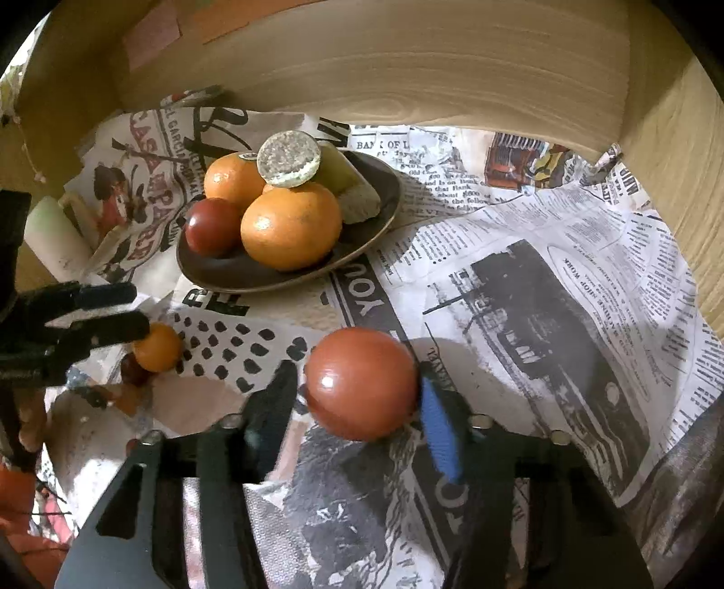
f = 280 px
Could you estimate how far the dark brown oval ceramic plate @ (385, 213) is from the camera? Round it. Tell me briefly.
Looking through the camera, the dark brown oval ceramic plate @ (385, 213) is about 19cm away.
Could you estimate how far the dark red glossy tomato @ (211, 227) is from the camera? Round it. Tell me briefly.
Looking through the camera, the dark red glossy tomato @ (211, 227) is about 18cm away.
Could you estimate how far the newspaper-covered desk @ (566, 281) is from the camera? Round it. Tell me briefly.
Looking through the camera, the newspaper-covered desk @ (566, 281) is about 15cm away.
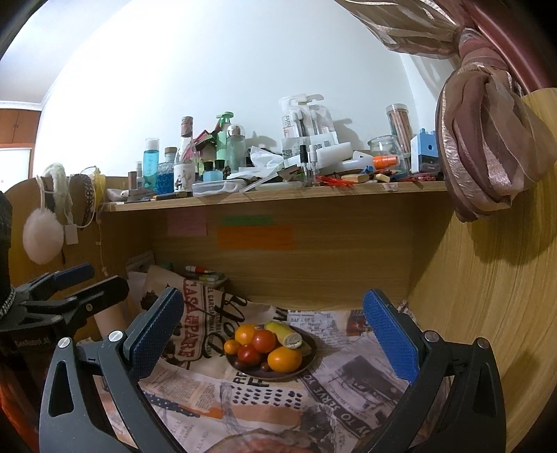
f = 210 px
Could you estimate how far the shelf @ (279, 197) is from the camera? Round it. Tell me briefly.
Looking through the camera, the shelf @ (279, 197) is about 31cm away.
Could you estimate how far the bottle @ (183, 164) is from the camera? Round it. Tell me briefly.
Looking through the camera, the bottle @ (183, 164) is about 37cm away.
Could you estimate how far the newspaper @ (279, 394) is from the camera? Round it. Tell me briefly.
Looking through the camera, the newspaper @ (279, 394) is about 29cm away.
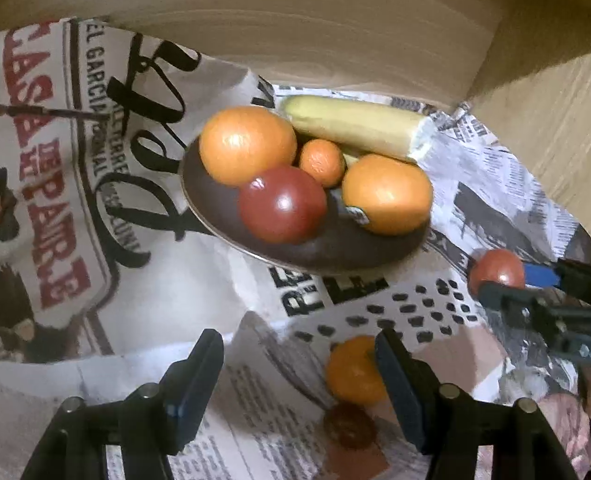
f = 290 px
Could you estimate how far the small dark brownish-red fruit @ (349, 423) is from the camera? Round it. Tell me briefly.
Looking through the camera, the small dark brownish-red fruit @ (349, 423) is about 10cm away.
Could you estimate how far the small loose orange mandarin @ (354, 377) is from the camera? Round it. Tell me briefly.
Looking through the camera, the small loose orange mandarin @ (354, 377) is about 11cm away.
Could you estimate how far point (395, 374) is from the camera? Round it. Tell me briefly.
Looking through the camera, point (395, 374) is about 8cm away.
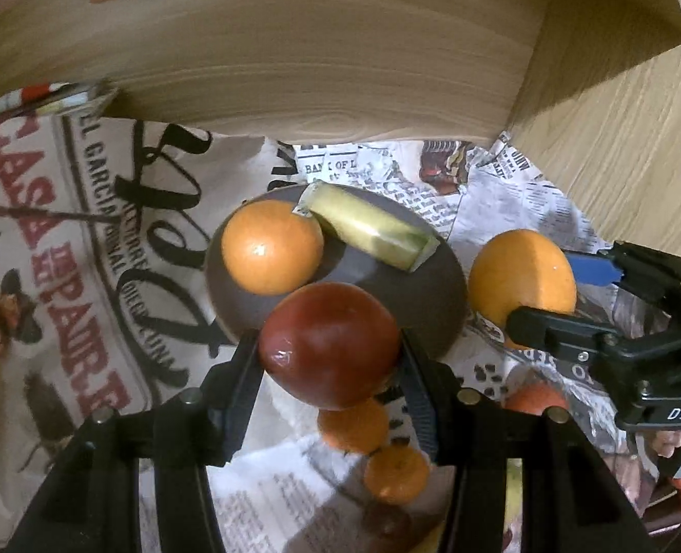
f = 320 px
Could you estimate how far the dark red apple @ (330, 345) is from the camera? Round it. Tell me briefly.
Looking through the camera, the dark red apple @ (330, 345) is about 9cm away.
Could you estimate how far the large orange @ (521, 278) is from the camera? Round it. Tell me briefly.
Looking through the camera, the large orange @ (521, 278) is about 13cm away.
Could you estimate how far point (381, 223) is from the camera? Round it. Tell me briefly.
Looking through the camera, point (381, 223) is about 24cm away.
